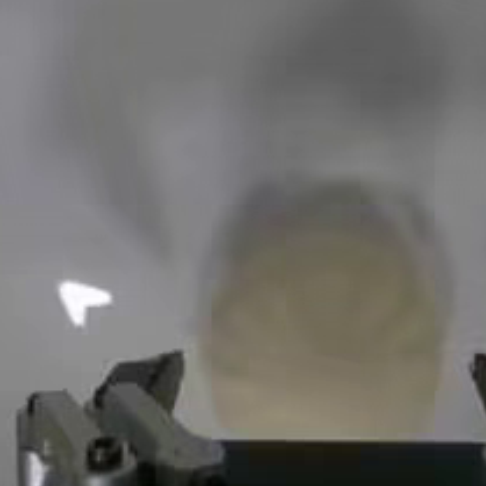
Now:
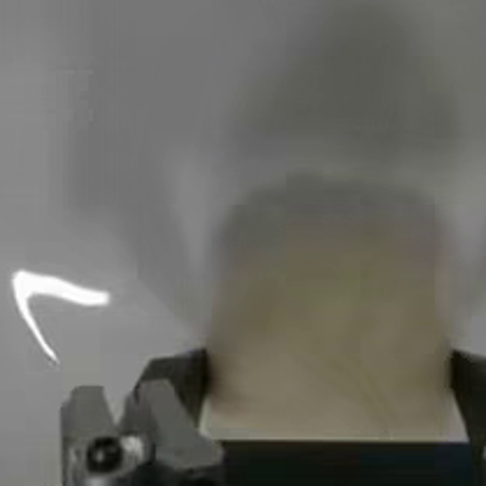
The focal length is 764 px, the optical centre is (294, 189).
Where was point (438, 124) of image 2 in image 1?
[430, 133]
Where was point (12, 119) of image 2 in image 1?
[49, 118]
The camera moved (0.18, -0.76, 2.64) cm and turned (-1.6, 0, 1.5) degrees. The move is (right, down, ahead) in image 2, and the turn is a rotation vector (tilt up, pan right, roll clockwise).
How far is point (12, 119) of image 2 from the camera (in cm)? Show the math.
Match in image 1: (49, 118)
Lens distortion: small
Corrected for the turn = (49, 118) rotated by (1.6, 0, -1.5) degrees = (46, 103)
Shift in x = 46 - 12 = 34 px
Pixels from centre = 46 - 294 = -248 px
Depth = (focal length × move right - pixels from centre × move ahead) / shift = (764 × 0.18 - (-248) × 2.64) / 34 = (137.52 - (-654.72)) / 34 = 792.24 / 34 = 23.3 cm
